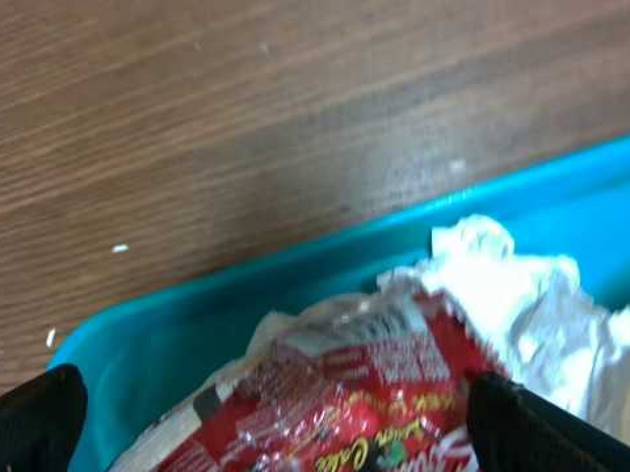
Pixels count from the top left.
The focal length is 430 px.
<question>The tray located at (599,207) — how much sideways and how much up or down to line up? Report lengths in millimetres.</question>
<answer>109 mm to the right, 19 mm up</answer>
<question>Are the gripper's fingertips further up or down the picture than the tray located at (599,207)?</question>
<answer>down</answer>
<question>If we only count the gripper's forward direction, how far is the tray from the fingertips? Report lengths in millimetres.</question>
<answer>62 mm</answer>
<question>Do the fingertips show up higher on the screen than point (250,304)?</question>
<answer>no</answer>
